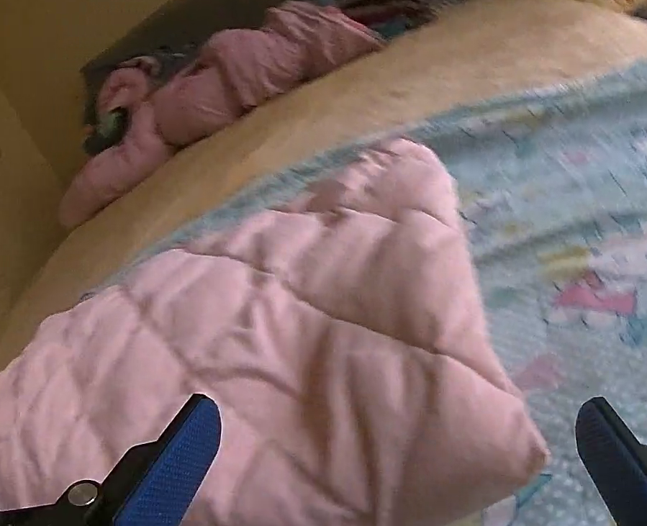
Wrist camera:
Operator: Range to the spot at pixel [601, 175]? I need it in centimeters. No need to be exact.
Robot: about 28 cm
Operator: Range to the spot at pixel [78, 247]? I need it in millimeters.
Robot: about 1152 mm
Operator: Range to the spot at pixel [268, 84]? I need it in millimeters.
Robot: about 1251 mm
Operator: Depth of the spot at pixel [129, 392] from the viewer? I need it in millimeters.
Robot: about 250 mm
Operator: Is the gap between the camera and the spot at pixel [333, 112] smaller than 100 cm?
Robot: yes
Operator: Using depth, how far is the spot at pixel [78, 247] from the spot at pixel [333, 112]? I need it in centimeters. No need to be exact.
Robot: about 85 cm
